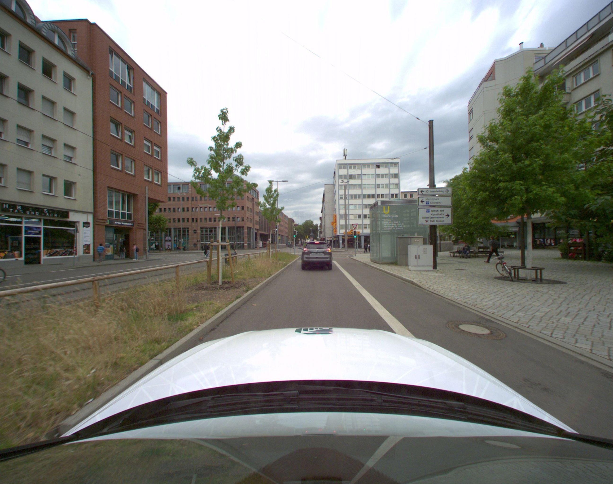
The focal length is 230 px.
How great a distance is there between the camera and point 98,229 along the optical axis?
2165cm

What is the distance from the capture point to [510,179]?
8.69 m

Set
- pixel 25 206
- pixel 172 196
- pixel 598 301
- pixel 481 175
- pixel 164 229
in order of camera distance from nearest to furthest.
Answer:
1. pixel 598 301
2. pixel 481 175
3. pixel 25 206
4. pixel 164 229
5. pixel 172 196

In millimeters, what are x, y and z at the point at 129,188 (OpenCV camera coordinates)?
(-19771, -5573, 24994)

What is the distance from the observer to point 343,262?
766 inches

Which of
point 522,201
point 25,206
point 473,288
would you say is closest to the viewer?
point 473,288

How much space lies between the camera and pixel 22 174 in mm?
16204

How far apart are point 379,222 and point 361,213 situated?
50.2 metres

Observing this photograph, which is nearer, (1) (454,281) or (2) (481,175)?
(1) (454,281)

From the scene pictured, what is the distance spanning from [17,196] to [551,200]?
2914cm

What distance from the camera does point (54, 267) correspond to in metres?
16.3

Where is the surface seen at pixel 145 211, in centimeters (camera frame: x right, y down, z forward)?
(-1893, -325, 2627)

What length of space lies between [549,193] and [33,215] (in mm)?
29010

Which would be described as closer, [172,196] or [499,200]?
[499,200]

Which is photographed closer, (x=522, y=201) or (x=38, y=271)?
(x=522, y=201)

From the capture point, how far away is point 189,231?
67.6m

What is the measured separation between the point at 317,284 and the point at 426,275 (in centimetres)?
503

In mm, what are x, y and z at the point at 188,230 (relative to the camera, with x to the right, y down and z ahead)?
(-36408, -3051, 68124)

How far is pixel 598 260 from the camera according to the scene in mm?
13366

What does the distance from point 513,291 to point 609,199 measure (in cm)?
765

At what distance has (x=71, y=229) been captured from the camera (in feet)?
63.2

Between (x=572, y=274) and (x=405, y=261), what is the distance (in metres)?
7.02

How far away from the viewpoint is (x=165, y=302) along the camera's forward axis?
506 cm
